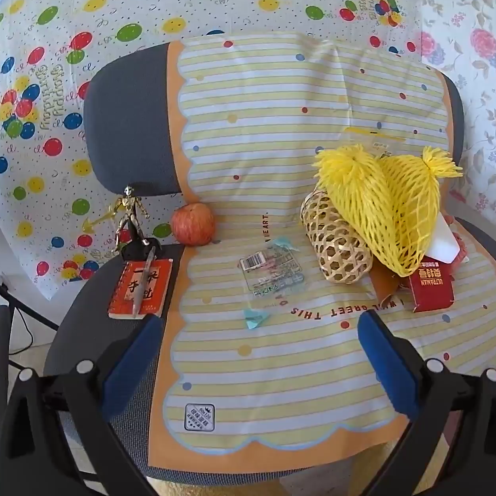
Suppose you tipped the photo onto its side so its top edge faced right. Which of the red notebook at column 120, row 307 or the apple at column 191, row 222 would sit nearer the left edge?
the red notebook
With y growing downward, would a filter keeping objects whose y is smaller than the y of the red notebook at column 120, row 307 keep the apple at column 191, row 222?
yes
